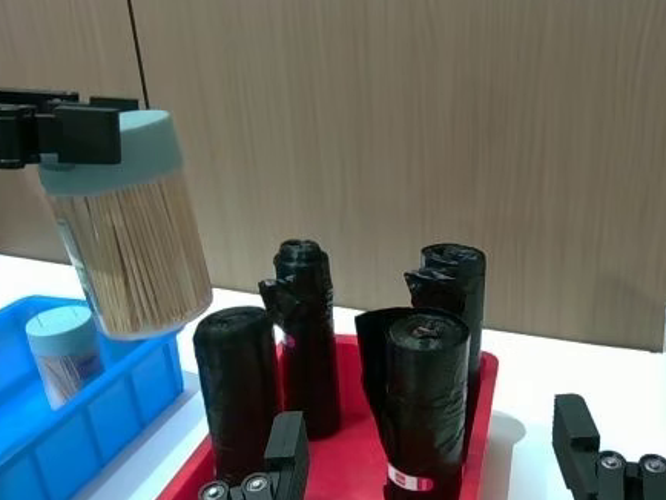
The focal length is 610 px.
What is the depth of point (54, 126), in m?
0.191
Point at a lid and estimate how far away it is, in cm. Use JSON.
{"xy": [62, 332], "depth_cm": 48.6}
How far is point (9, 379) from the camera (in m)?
0.549
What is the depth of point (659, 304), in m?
0.588
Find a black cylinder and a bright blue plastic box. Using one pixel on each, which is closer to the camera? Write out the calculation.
Black cylinder: pixel (232, 339), depth ~ 32.9 cm
Bright blue plastic box: pixel (11, 456), depth ~ 37.1 cm
Depths: 32.9 < 37.1
Answer: black cylinder
